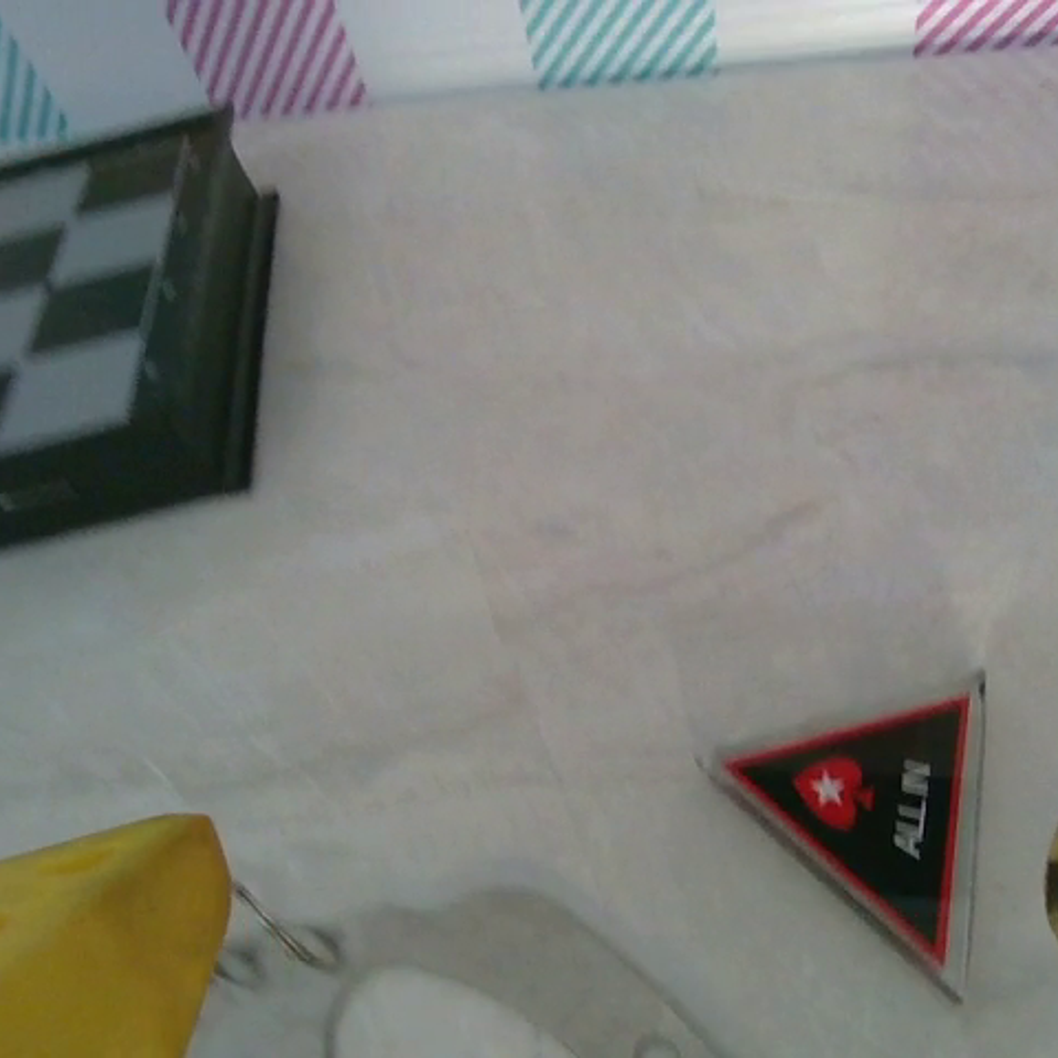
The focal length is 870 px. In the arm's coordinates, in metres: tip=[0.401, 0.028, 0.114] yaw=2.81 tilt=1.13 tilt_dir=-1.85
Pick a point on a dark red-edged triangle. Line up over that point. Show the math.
Dark red-edged triangle: pixel (876, 805)
Spot straight below the gripper: (702, 1019)
Gap right in the image: about 0.040 m
Gap up in the image: about 0.038 m
Image right, in the arm's axes = (cos(yaw), sin(yaw)) = (cos(2.81), sin(2.81)) = (-0.946, 0.326)
Image up, in the arm's axes = (-sin(yaw), cos(yaw)) = (-0.326, -0.946)
Move = gap right * image right + gap up * image up = 0.040 * (-0.946, 0.326) + 0.038 * (-0.326, -0.946) = (-0.050, -0.023) m
New position = tip + move = (0.401, 0.028) + (-0.050, -0.023) = (0.351, 0.005) m
Distance to move = sqrt((-0.050)^2 + (-0.023)^2) = 0.055 m
Lined up to begin with (within 0.02 m)? 0.055 >= 0.02, so no
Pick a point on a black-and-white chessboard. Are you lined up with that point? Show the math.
Black-and-white chessboard: pixel (71, 353)
Spot straight below the gripper: (702, 1019)
Gap right in the image: about -0.185 m
Gap up in the image: about 0.183 m
Image right, in the arm's axes = (cos(yaw), sin(yaw)) = (cos(2.81), sin(2.81)) = (-0.946, 0.326)
Image up, in the arm's axes = (-sin(yaw), cos(yaw)) = (-0.326, -0.946)
Move = gap right * image right + gap up * image up = -0.185 * (-0.946, 0.326) + 0.183 * (-0.326, -0.946) = (0.115, -0.233) m
New position = tip + move = (0.401, 0.028) + (0.115, -0.233) = (0.516, -0.205) m
Distance to move = sqrt(0.115^2 + (-0.233)^2) = 0.260 m
Lined up (within 0.02 m)? 0.260 >= 0.02, so no
